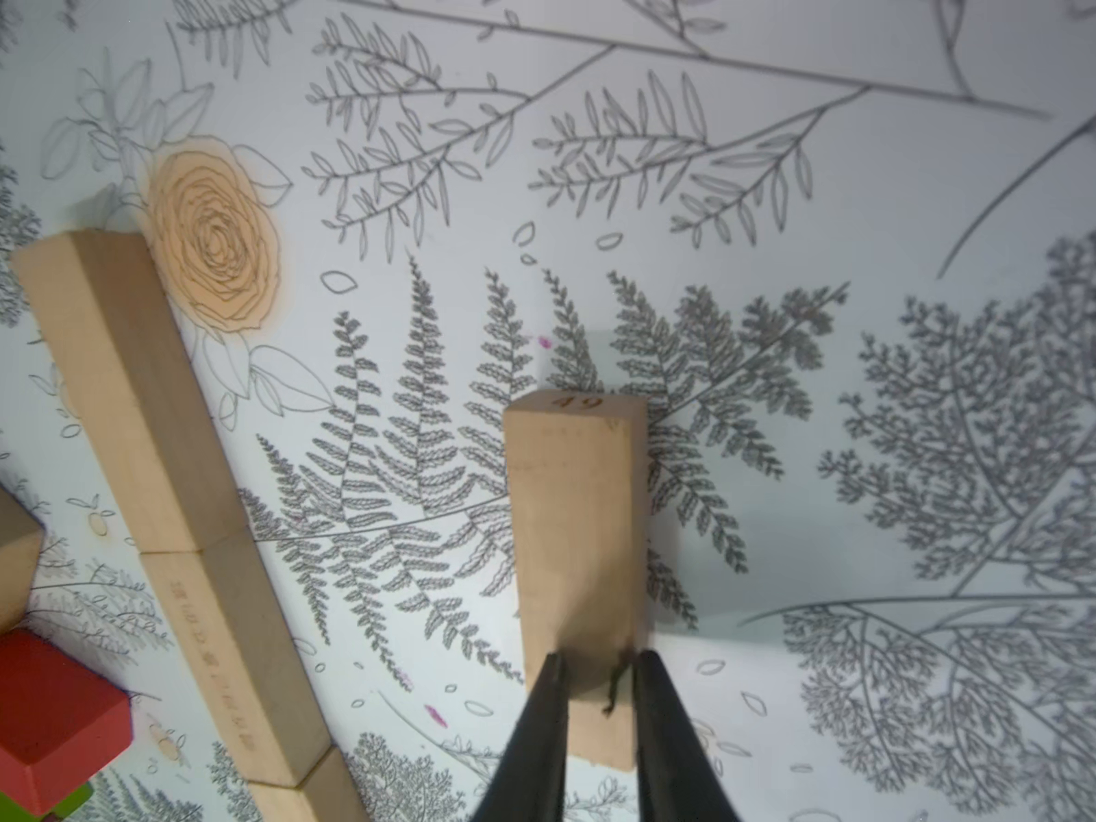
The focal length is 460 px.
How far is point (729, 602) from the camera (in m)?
0.10
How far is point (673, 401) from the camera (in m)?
0.09
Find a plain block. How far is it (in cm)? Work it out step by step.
Location: (212, 586)
Opposite edges: (198, 553), (297, 784)
Span in the image = sqrt((297 - 198)^2 + (784 - 553)^2) = 251 px
Physical span: about 7.3 cm
Depth = focal length * physical span / span in the image = 460 * 7.3 / 251 = 13.4 cm
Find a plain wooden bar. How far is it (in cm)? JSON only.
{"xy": [577, 452], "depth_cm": 8.3}
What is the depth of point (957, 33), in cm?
6.6
